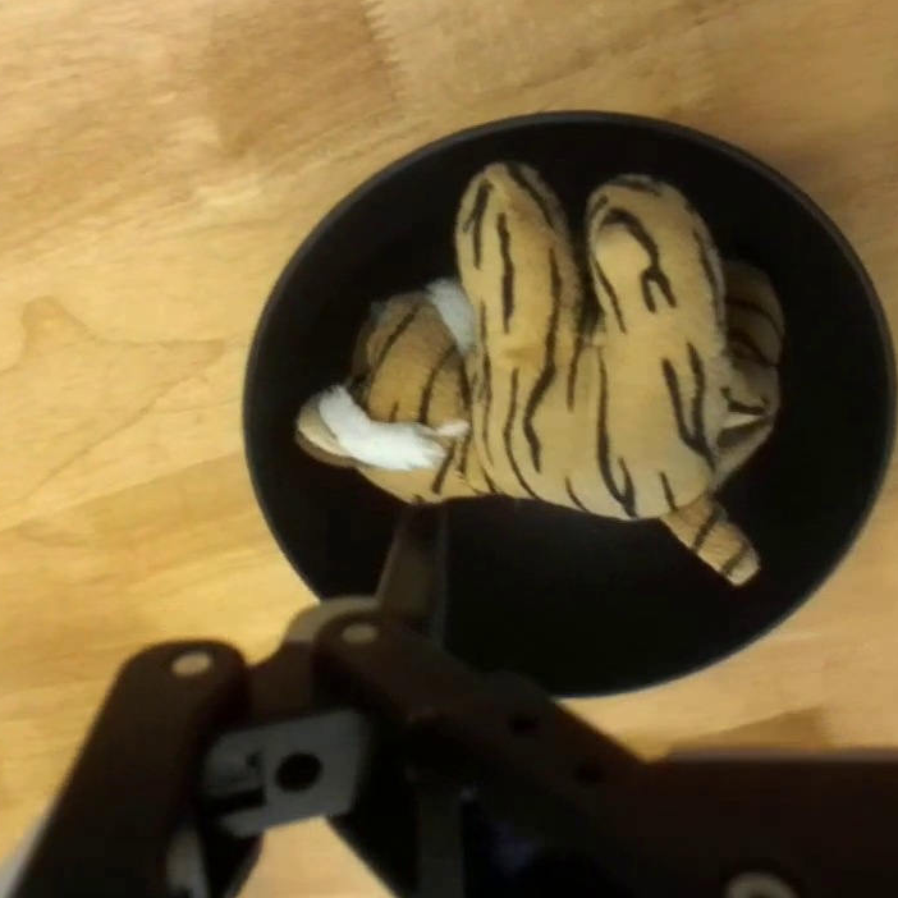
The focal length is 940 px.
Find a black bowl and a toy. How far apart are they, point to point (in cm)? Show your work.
Black bowl: pixel (591, 608), depth ≈ 31.0 cm
Toy: pixel (562, 384), depth ≈ 22.9 cm
Offset across the image ≈ 7.0 cm
Depth offset = 31.0 - 22.9 = 8.1 cm
Distance = √(offset across the image² + depth offset²) = √(7.0² + 8.1²) = 10.7 cm
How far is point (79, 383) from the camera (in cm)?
31.3
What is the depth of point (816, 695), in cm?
36.8
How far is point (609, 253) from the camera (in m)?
0.205
